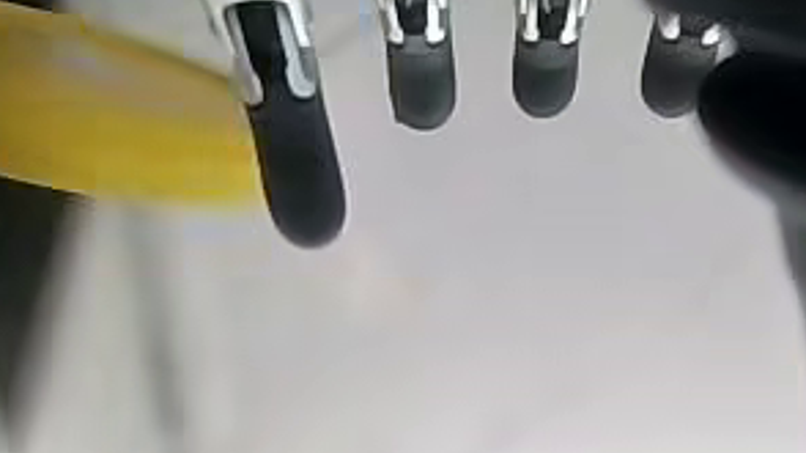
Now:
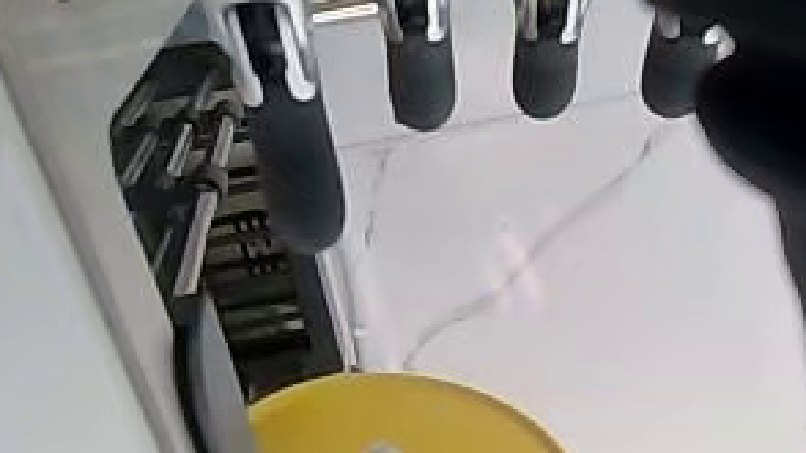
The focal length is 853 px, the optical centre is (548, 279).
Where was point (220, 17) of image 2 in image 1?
on the gripper
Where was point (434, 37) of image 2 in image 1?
on the gripper
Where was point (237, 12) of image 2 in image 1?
on the gripper
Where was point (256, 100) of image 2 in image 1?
on the gripper
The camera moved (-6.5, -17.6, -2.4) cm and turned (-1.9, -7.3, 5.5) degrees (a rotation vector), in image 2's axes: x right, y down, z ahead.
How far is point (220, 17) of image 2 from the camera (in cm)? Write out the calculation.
Match in image 1: it moves with the camera, so can't triangulate
Estimated depth ≈ 12.0 cm
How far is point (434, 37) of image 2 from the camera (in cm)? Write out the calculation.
Match in image 1: it moves with the camera, so can't triangulate
Estimated depth ≈ 16.1 cm
